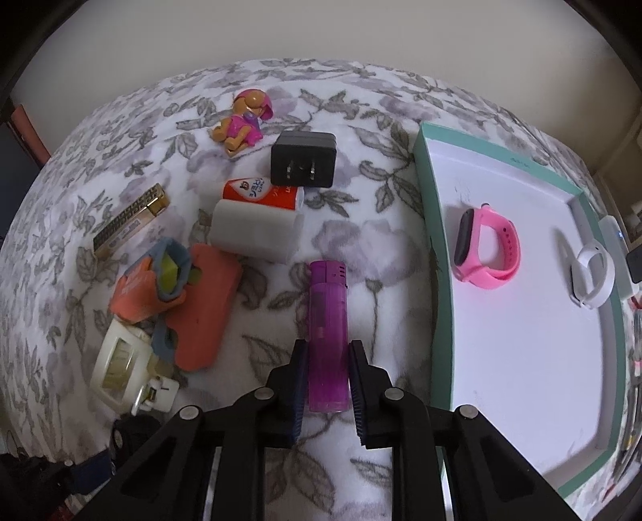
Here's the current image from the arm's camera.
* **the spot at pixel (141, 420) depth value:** 0.089 metres
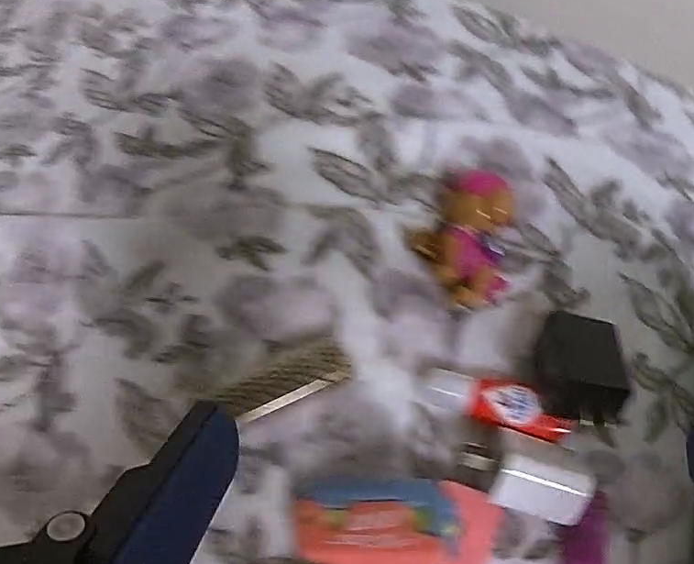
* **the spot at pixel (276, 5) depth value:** 0.430 metres
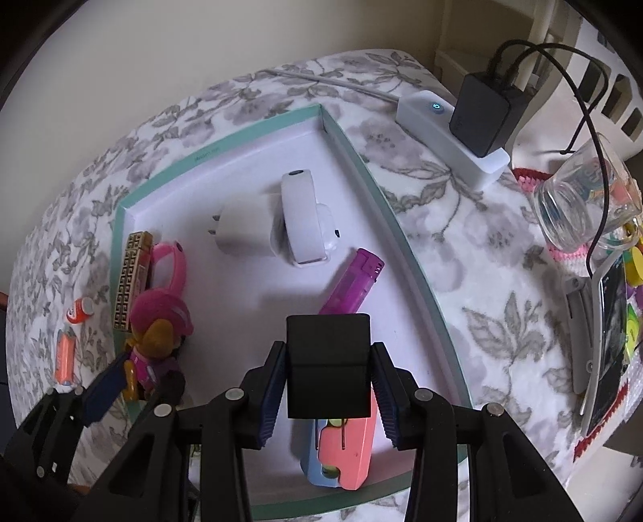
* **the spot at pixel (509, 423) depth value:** 0.055 metres
